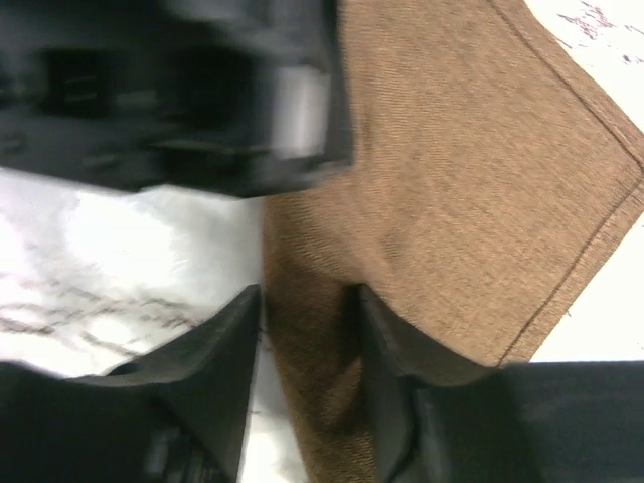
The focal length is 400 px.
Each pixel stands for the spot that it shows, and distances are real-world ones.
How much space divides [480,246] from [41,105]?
16.1 cm

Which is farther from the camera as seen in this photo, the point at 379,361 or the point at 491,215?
the point at 491,215

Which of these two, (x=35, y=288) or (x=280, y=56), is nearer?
(x=280, y=56)

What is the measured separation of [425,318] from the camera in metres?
0.171

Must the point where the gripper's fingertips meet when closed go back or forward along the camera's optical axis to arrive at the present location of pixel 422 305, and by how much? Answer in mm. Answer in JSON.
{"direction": "forward", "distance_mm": 20}

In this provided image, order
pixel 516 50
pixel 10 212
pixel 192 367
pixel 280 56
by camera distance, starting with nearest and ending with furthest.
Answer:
pixel 280 56
pixel 192 367
pixel 10 212
pixel 516 50

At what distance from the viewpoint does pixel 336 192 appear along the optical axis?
15.0cm

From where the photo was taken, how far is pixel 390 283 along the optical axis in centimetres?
16.4

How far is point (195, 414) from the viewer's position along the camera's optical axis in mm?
69

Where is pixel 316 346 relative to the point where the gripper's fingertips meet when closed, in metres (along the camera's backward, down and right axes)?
(-0.005, 0.020, 0.003)

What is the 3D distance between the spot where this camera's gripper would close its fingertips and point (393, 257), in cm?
4.0

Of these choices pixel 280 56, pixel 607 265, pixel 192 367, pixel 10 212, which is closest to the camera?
pixel 280 56

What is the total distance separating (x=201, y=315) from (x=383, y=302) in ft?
0.242

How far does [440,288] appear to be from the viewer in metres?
0.170

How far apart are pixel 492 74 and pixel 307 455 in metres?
0.173

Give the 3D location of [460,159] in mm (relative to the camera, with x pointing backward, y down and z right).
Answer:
(-162, -35, 56)

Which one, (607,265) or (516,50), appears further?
(607,265)

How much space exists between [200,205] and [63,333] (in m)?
0.069

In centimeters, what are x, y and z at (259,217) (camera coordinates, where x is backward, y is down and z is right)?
(-15.1, -1.0, -2.5)

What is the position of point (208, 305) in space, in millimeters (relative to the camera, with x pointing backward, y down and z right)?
(-153, 24, -45)

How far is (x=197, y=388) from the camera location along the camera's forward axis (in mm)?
70

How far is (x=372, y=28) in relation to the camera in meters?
0.146

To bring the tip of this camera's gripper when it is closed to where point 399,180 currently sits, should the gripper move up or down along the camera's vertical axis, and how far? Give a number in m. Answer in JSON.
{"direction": "up", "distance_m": 0.045}

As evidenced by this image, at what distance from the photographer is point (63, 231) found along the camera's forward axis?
138 mm

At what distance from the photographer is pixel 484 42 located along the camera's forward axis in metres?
0.155

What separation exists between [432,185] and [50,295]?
0.493 feet

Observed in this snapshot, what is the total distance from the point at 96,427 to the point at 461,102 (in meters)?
0.159
